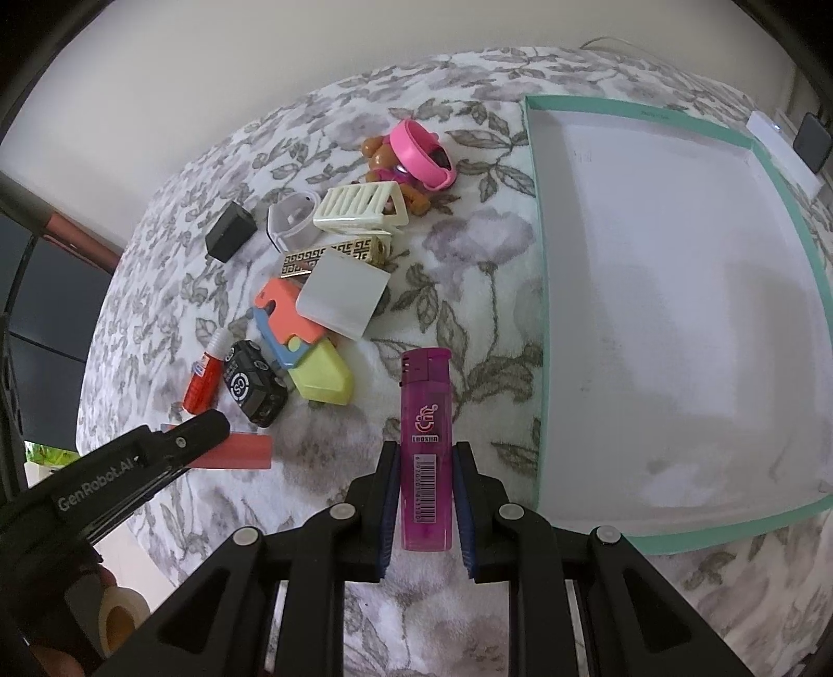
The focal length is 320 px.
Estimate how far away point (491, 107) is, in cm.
21.4
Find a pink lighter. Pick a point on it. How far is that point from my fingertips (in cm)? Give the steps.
Where the fingertips would meet: pixel (425, 455), depth ~ 12.9 cm
Pink lighter: pixel (426, 384), depth ~ 12.1 cm
Forward = object depth - fingertip depth = 12.1 - 12.9 = -0.8 cm
Right of the fingertips ~ 0.0 cm
Down from the fingertips ~ -3.0 cm
Distance = sqrt(forward**2 + right**2 + down**2) = sqrt((-0.8)**2 + 0.0**2 + (-3.0)**2) = 3.1 cm
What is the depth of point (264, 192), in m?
0.282
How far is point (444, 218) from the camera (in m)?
0.197
